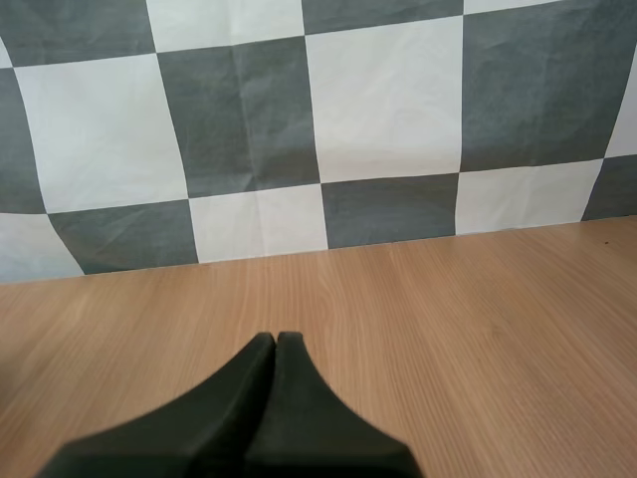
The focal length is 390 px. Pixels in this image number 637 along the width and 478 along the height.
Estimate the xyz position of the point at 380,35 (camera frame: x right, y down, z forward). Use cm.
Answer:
(6.0, -20.9, 38.6)

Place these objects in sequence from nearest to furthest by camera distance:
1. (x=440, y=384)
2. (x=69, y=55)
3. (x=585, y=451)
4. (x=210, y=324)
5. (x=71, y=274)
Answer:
(x=585, y=451), (x=440, y=384), (x=210, y=324), (x=69, y=55), (x=71, y=274)

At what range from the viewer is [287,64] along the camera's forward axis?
40.2 cm

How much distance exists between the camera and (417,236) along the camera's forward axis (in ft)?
1.538

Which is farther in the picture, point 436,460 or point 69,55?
point 69,55

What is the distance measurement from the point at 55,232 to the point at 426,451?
0.458 meters

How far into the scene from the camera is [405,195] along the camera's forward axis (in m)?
0.449

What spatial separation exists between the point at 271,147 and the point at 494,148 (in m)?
0.246

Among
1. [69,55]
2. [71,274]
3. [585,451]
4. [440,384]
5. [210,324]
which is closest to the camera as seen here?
[585,451]

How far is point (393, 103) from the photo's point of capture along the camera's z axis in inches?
16.09

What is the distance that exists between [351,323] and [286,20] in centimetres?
30.6

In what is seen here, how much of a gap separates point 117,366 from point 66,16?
1.146ft

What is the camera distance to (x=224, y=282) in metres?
0.424

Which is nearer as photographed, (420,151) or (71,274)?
(420,151)

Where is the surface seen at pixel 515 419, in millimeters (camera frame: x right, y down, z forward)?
(127, 116, 250)

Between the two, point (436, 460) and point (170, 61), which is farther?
point (170, 61)

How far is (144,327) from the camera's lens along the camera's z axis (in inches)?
14.41

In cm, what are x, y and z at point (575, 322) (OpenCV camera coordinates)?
(21.5, 6.7, 32.3)

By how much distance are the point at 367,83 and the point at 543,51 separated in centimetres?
17.4

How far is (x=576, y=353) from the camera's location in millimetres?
294

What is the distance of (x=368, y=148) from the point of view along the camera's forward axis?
42.9cm

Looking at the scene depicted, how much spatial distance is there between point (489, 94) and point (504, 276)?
0.620 feet

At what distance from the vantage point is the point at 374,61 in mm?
395
